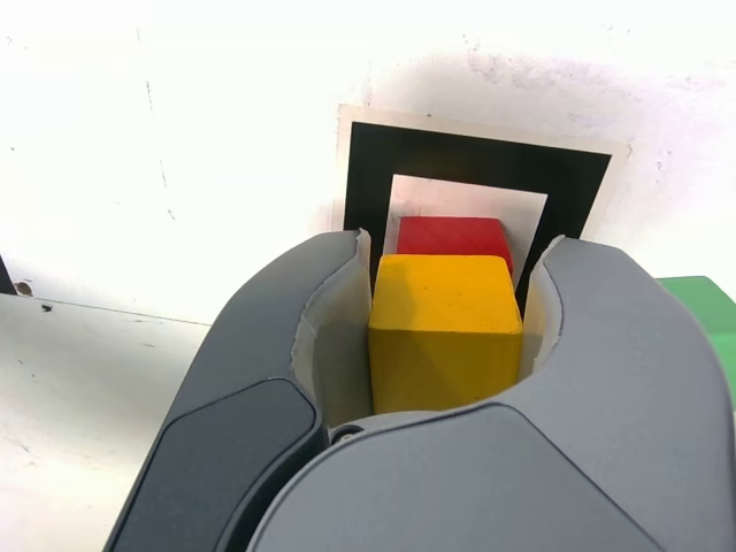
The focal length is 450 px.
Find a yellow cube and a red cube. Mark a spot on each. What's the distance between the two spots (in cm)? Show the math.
Yellow cube: at (445, 321), depth ≈ 11.6 cm
Red cube: at (422, 235), depth ≈ 17.2 cm
Gap across the image ≈ 2.8 cm
Depth gap = 17.2 - 11.6 = 5.6 cm
Straight-line distance = sqrt(gap across the image^2 + depth gap^2) = sqrt(2.8^2 + 5.6^2) = 6.3 cm
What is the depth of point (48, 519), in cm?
36.0
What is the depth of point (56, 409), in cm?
28.3
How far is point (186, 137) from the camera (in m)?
0.18
